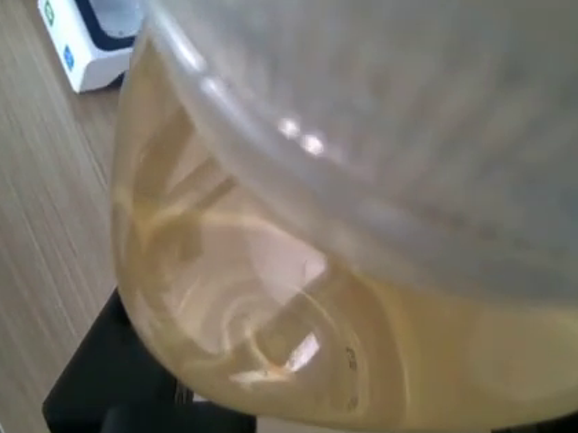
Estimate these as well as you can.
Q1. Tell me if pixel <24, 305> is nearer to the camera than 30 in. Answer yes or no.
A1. yes

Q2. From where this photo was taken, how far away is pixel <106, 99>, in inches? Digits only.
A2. 16

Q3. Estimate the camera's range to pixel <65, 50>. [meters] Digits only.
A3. 0.38

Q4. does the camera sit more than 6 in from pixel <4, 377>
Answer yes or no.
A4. yes

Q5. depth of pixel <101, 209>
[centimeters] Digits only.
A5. 38

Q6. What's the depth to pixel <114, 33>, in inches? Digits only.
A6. 14

